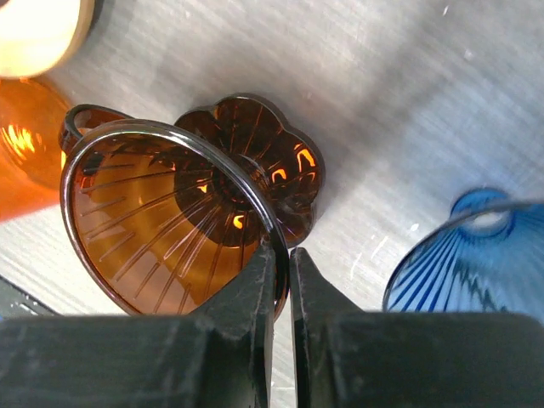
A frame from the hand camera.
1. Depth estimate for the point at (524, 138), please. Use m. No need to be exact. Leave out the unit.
0.17
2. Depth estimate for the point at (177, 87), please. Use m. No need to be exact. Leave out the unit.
0.21
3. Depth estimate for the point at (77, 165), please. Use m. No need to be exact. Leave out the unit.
0.15
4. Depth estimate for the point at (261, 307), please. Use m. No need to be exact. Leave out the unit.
0.08
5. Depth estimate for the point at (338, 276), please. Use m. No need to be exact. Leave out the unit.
0.24
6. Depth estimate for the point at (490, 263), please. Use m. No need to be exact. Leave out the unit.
0.18
